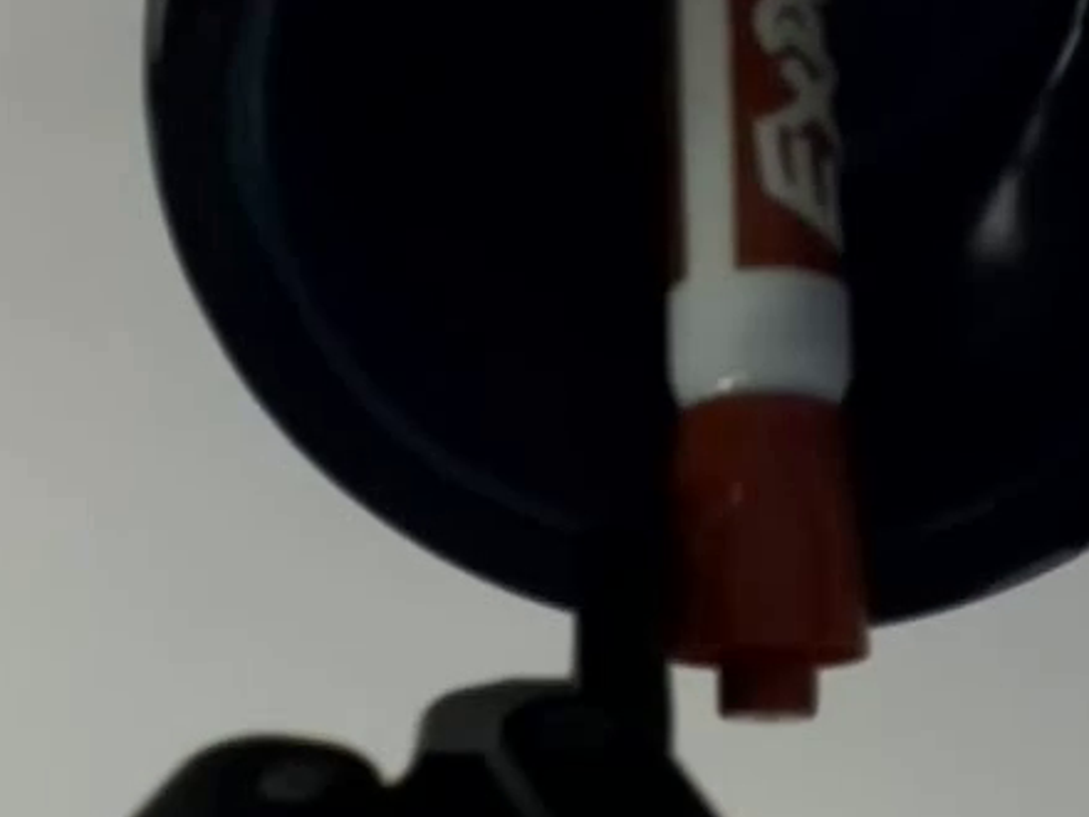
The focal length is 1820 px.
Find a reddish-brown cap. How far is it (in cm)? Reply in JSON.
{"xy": [768, 526], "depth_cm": 16.2}
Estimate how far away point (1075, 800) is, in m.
0.308
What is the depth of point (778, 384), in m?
0.167
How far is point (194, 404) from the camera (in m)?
0.274
